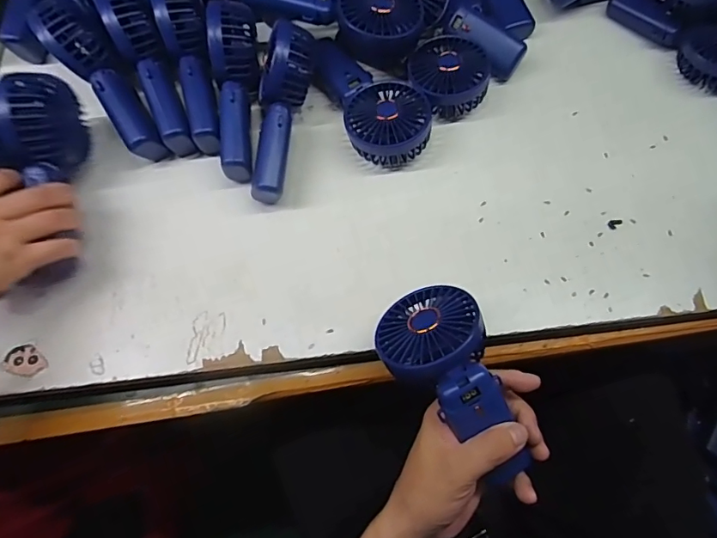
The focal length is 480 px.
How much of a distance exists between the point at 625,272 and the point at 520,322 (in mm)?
119

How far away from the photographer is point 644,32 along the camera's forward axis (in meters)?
0.512

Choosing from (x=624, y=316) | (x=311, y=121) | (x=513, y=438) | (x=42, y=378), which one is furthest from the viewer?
(x=311, y=121)

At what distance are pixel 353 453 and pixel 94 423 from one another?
0.875ft

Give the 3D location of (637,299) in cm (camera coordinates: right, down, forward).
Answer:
(26.8, 3.0, 42.1)

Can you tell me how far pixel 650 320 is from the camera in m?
0.417

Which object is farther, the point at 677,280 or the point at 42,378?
the point at 42,378

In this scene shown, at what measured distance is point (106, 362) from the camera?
473mm

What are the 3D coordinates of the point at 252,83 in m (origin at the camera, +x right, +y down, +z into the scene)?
(-0.106, -0.196, 0.532)

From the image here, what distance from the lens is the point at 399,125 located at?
0.478 m

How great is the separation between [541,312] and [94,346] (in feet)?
1.342

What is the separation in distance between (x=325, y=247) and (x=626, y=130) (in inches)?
14.03

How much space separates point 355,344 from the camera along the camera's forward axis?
0.449 m

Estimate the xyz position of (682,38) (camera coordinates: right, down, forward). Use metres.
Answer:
(0.368, -0.262, 0.488)

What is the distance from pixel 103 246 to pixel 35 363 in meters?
0.118

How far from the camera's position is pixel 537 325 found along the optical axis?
0.424m

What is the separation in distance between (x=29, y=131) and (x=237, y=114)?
171mm

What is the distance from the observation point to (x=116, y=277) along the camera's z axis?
0.505 metres

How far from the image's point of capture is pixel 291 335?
1.503 feet

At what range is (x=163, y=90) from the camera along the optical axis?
0.518 meters

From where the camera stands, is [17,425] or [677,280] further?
[17,425]

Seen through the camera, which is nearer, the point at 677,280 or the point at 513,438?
the point at 513,438

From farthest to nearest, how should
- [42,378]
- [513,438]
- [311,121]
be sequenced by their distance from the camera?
[311,121] > [42,378] > [513,438]
